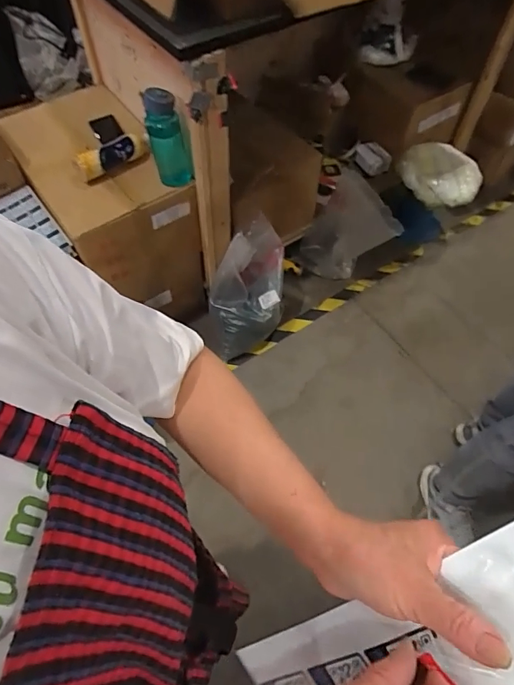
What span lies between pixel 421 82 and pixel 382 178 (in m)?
0.40

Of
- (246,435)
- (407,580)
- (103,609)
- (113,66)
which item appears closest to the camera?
(103,609)

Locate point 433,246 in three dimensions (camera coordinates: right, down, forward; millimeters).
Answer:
(736, -402, 1859)

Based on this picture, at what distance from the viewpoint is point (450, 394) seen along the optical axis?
1.44 m

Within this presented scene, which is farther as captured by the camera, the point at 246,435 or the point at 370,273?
the point at 370,273

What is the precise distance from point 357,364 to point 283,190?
2.101 ft

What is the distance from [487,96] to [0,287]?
6.442ft

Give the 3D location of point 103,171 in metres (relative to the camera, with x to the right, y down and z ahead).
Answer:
(-0.403, -0.448, 1.170)

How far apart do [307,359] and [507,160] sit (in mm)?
1436

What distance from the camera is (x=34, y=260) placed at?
0.801ft

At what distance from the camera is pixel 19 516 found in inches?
7.42

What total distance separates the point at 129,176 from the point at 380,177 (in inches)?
44.15

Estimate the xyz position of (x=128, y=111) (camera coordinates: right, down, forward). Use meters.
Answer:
(-0.383, -0.689, 1.330)

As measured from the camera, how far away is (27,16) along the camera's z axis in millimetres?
2074

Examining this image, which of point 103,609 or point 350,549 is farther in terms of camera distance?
point 350,549

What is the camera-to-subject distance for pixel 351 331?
1.61m

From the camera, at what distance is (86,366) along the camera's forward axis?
0.853ft

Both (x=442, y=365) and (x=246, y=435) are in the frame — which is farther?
(x=442, y=365)

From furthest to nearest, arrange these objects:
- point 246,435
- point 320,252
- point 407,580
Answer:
point 320,252 → point 246,435 → point 407,580

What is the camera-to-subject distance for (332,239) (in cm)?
169.1

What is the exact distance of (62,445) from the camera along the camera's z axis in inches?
8.01

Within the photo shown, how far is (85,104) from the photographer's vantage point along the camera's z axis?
1381 millimetres

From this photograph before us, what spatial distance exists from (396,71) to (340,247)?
0.78 meters
